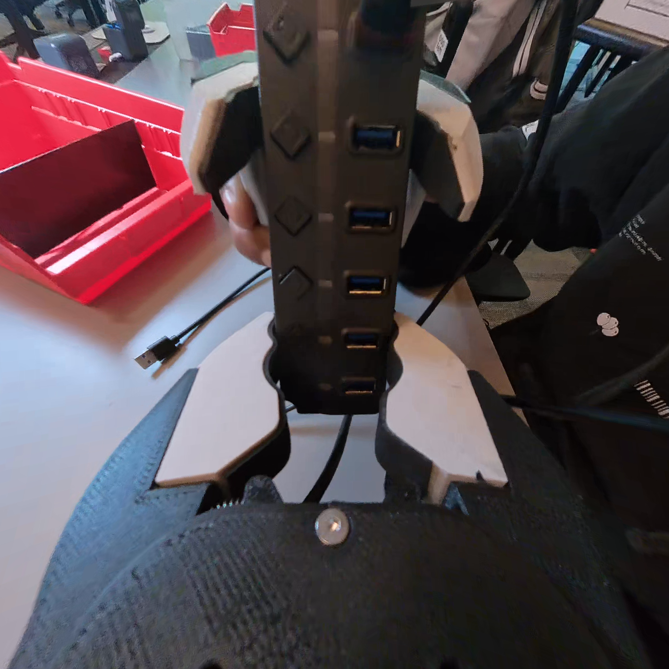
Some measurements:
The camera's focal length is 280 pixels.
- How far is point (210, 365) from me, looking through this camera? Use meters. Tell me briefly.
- Point (210, 365) appears at a camera distance of 0.092 m.
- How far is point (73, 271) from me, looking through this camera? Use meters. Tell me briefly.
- Point (73, 271) appears at a camera distance of 0.229 m.
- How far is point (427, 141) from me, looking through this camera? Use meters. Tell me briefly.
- Point (427, 141) appears at a camera distance of 0.087 m.
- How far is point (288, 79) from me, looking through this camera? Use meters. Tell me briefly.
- Point (288, 79) appears at a camera distance of 0.077 m.
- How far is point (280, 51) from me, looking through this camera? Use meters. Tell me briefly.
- Point (280, 51) appears at a camera distance of 0.075 m.
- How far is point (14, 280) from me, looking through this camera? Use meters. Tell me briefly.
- Point (14, 280) appears at a camera distance of 0.278 m.
